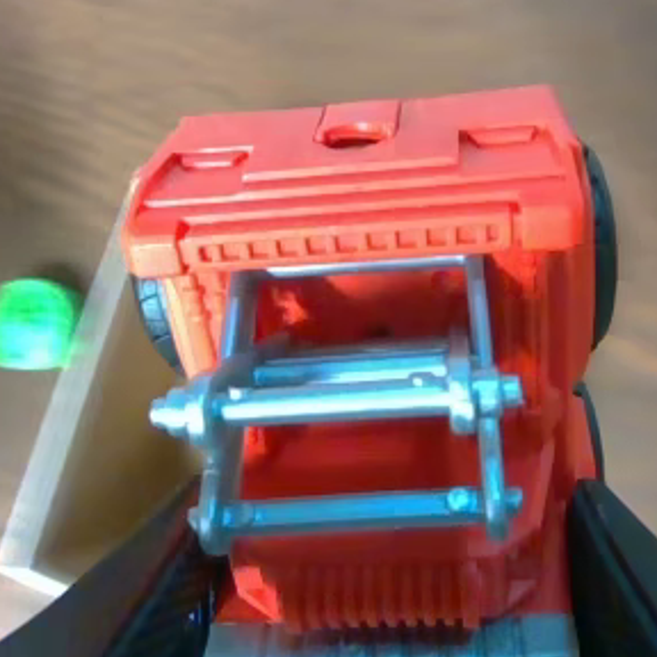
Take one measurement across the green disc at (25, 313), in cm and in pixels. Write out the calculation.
Real span ~ 5.1 cm
Edges: (25, 279), (25, 368)
Span in pixels = 368 - 279 = 89 px
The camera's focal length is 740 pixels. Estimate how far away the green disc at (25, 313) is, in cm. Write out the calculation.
Distance = focal length * real span / span in pixels = 740 * 5.1 / 89 = 42.4 cm
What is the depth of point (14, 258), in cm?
46.0
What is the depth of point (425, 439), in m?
0.079
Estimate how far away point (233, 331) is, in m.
0.077
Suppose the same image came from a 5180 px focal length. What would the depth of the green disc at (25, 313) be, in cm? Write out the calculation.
Distance = focal length * real span / span in pixels = 5180 * 5.1 / 89 = 296.8 cm
